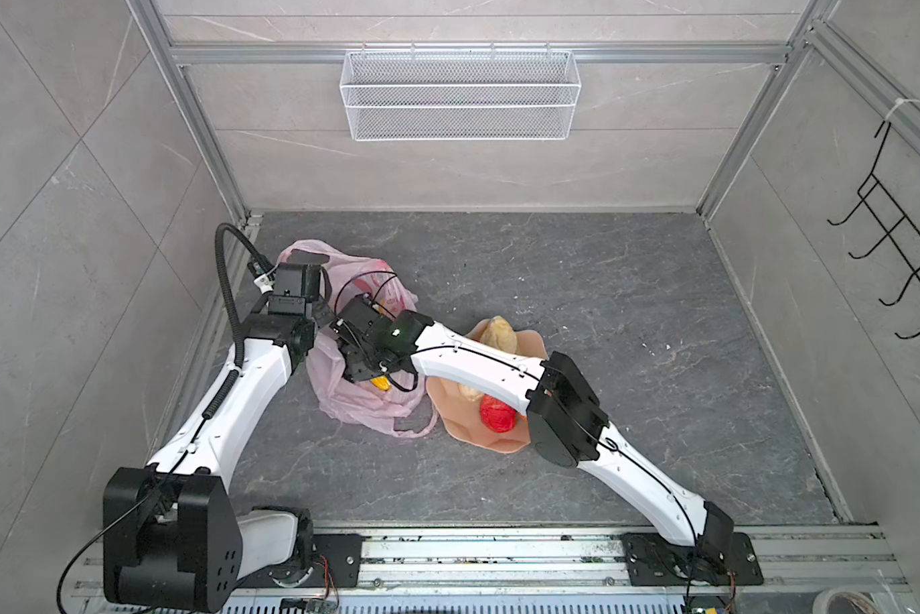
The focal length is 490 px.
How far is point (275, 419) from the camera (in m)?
0.90
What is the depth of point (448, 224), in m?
1.21
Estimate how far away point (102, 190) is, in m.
0.79
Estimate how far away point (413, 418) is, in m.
0.89
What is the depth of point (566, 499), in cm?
81.1
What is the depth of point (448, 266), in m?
1.13
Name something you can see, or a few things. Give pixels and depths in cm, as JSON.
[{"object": "white wire mesh basket", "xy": [384, 102], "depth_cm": 102.3}]
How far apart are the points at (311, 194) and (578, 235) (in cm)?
67.4
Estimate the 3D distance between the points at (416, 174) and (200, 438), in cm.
82.9
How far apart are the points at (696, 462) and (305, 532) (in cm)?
65.1
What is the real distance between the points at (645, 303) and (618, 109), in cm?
42.4
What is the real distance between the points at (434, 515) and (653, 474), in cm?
35.7
